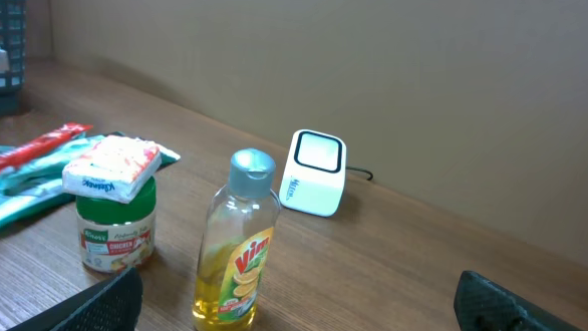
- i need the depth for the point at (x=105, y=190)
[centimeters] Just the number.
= 26.6
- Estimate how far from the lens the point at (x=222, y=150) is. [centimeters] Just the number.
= 60.8
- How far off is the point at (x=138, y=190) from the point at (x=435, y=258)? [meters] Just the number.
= 0.390
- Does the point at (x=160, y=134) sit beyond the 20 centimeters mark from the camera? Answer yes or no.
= yes
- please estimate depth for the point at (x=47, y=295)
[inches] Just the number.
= 10.9
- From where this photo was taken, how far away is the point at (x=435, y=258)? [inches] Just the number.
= 17.8
